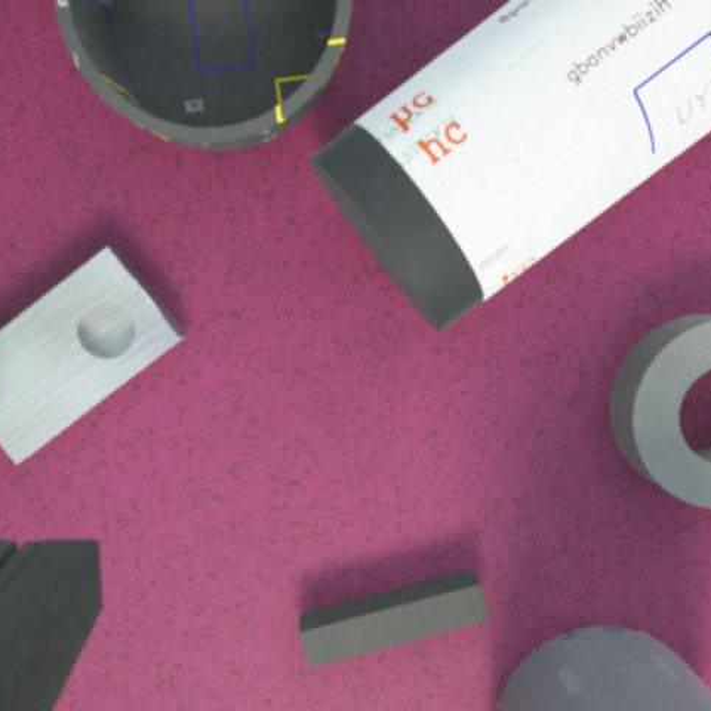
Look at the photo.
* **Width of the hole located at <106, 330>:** 1.8 cm
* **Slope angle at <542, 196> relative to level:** 28°
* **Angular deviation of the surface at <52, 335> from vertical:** 90°
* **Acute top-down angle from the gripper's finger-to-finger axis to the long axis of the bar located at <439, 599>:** 15°
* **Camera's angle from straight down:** 7°
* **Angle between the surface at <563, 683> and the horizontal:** 90°
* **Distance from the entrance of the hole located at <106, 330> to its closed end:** 0.6 cm
